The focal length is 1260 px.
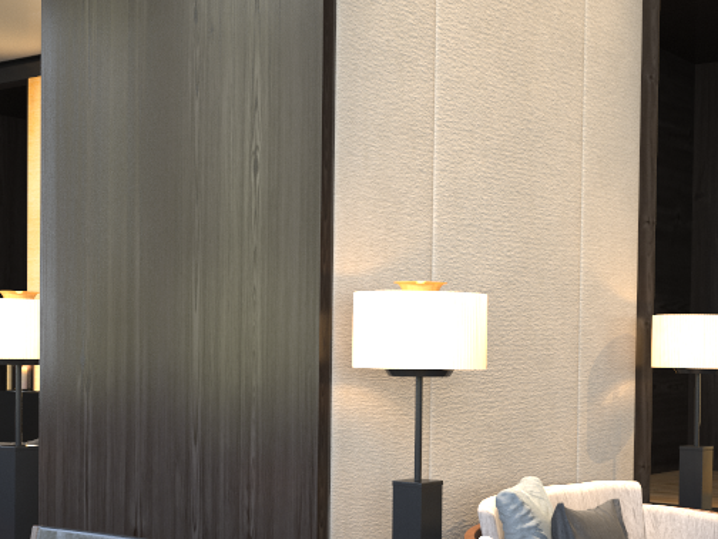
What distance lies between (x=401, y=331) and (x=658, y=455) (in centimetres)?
931

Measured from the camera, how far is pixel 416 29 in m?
4.05

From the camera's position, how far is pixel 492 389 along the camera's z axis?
14.2 ft

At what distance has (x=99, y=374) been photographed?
4211 millimetres

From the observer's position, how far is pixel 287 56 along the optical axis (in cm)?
375

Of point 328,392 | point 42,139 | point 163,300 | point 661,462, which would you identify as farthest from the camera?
point 661,462

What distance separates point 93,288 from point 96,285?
0.02 meters

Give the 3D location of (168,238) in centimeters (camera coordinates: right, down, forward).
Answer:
(-59, -9, 403)

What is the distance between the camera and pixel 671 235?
12356 mm

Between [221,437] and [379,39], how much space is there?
4.24 feet

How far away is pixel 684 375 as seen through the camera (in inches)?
494

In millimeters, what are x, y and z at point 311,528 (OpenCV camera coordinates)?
(-138, 740, 3588)

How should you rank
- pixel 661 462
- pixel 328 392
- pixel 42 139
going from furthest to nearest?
pixel 661 462
pixel 42 139
pixel 328 392

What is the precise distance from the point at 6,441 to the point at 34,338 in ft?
32.5

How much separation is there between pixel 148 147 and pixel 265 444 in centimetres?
104

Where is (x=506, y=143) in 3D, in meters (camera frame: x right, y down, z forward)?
(0.52, -0.44, 4.43)

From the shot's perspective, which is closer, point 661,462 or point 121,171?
point 121,171

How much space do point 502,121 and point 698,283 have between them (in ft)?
28.7

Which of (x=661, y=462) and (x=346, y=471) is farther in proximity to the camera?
(x=661, y=462)

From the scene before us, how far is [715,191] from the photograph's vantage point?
12581 mm

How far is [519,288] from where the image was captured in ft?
14.7

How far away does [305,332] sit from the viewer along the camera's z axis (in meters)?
3.64

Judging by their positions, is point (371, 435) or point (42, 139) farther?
point (42, 139)
